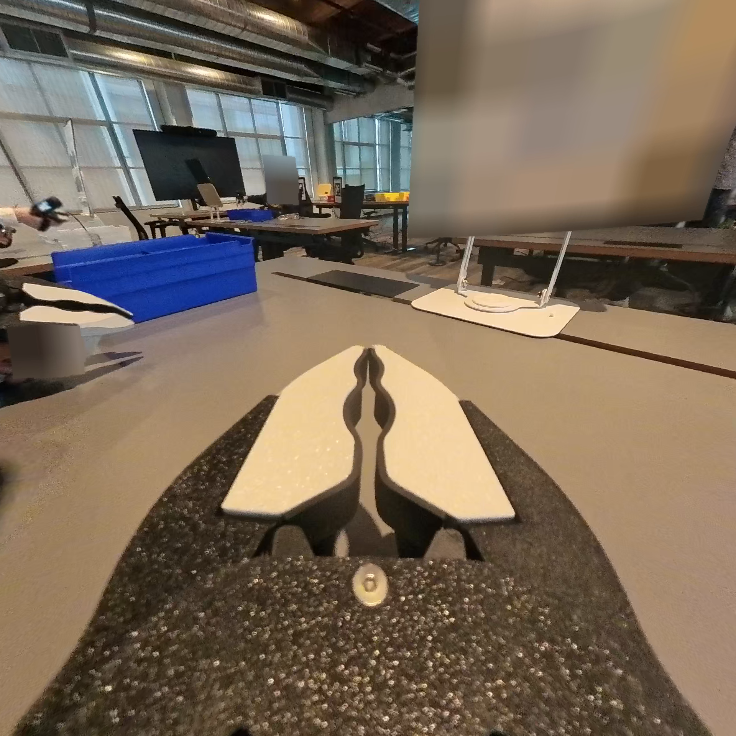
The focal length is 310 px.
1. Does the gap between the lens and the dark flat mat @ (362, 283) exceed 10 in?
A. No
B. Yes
B
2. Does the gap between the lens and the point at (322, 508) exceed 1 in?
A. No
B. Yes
B
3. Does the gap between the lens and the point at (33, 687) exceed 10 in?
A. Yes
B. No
B
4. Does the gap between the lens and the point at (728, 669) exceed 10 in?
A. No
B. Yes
A
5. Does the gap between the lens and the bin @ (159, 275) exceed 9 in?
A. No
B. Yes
B
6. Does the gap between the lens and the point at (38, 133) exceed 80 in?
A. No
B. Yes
B
